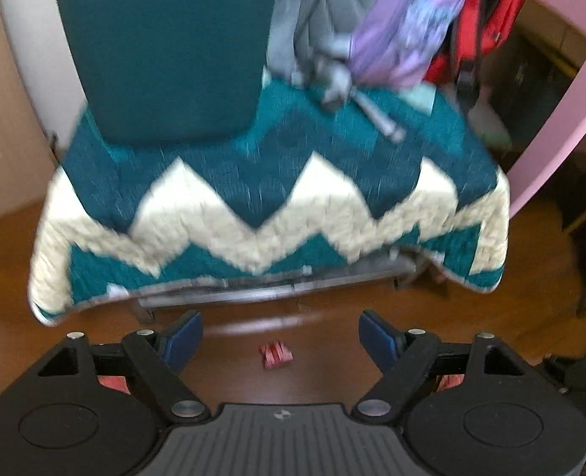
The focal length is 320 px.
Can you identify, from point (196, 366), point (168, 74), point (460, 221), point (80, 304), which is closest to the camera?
point (168, 74)

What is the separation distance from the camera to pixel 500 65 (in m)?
0.67

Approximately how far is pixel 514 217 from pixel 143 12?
1141mm

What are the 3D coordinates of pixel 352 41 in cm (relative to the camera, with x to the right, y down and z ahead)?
(7.8, -25.2, 34.5)

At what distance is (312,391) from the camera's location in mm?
561

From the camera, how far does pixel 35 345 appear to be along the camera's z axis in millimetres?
498

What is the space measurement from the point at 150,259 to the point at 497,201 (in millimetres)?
486

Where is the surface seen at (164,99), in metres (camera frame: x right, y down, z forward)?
(-0.123, -0.134, 0.267)

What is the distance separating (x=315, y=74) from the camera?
1.231ft

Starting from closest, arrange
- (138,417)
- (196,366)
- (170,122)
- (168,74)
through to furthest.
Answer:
(138,417) < (168,74) < (170,122) < (196,366)

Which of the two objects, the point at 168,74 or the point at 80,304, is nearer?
the point at 168,74

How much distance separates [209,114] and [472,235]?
1.409 ft

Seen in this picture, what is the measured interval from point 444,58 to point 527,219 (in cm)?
79.1

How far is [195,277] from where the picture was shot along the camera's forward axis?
0.41 metres

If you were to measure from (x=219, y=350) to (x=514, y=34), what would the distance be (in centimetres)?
110.1

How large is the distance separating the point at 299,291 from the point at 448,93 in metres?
0.46

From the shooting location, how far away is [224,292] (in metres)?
0.54

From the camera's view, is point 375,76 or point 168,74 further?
point 375,76

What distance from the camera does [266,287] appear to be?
55.0cm

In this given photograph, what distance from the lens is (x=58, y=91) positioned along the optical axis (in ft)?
1.85

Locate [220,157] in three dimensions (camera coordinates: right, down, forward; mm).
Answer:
(-76, -86, 322)

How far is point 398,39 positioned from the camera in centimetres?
34.7

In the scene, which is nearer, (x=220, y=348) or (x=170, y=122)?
(x=170, y=122)
